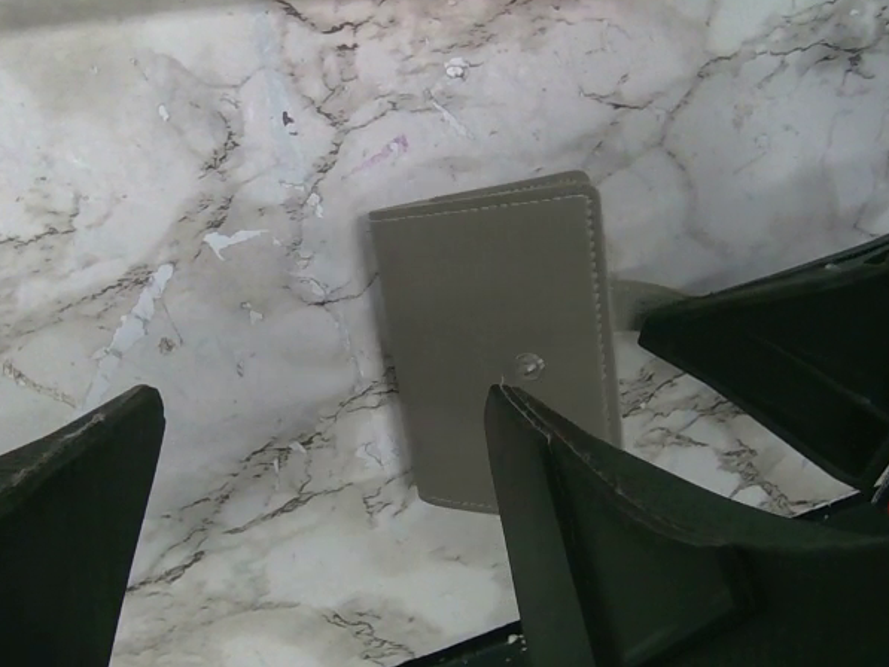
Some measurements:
Lining my fingers up with the card holder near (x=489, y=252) takes a sideways move of 1.9 in right.
The card holder lies at roughly 8.0 in from the camera.
